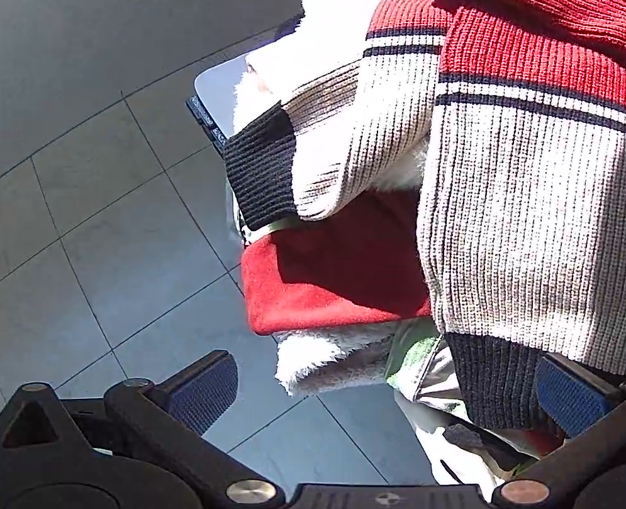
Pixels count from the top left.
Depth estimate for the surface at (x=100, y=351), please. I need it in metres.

Approx. 0.890 meters.

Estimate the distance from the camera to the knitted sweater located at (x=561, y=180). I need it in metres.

Approx. 0.237 meters.

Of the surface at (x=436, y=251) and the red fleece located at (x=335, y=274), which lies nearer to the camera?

The surface at (x=436, y=251).

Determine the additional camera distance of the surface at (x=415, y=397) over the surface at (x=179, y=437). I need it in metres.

Approx. 0.281 meters.

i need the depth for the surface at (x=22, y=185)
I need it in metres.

Approx. 1.005 meters.

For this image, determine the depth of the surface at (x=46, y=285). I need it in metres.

Approx. 0.927 meters.

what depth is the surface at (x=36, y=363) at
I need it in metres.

Approx. 0.866 meters.

